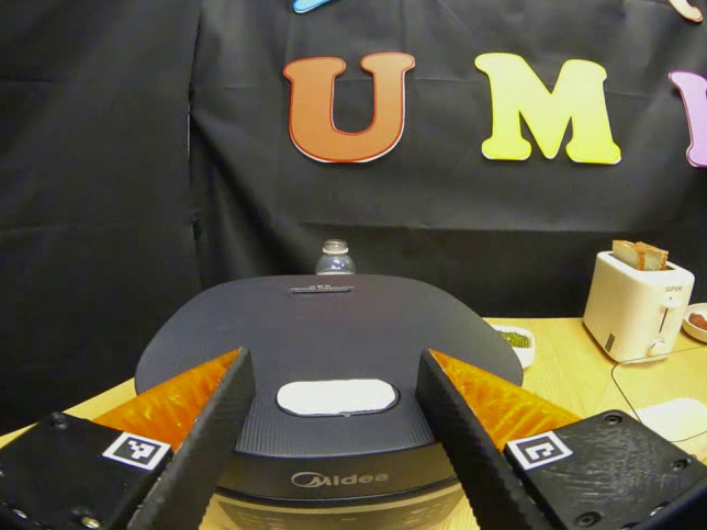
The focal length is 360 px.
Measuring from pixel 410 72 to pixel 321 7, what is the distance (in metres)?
0.322

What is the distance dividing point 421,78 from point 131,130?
0.661 meters

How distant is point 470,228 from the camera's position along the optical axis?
69.2 centimetres

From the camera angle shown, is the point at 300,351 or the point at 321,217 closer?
the point at 300,351

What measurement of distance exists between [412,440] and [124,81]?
2.848ft

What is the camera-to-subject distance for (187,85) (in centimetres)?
69.8

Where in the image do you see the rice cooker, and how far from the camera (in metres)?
(327, 368), 0.176 metres

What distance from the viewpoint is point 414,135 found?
2.214ft

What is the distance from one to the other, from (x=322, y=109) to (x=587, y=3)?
793mm

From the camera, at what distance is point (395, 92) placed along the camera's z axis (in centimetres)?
66.0

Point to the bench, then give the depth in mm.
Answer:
(580, 368), 424 mm

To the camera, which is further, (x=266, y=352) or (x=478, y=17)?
(x=478, y=17)

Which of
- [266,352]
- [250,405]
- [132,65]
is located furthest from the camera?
[132,65]

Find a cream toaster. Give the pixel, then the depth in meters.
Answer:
[638, 304], 0.366 meters

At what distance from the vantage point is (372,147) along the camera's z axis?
2.286ft

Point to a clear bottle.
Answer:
(335, 258)

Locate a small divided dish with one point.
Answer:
(519, 341)

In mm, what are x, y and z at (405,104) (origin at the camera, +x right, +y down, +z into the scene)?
(113, -381, 663)

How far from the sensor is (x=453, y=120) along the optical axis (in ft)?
2.139

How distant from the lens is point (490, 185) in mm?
669

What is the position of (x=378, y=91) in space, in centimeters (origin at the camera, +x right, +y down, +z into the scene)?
(5.5, -42.0, 66.6)

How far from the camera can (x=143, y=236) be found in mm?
698
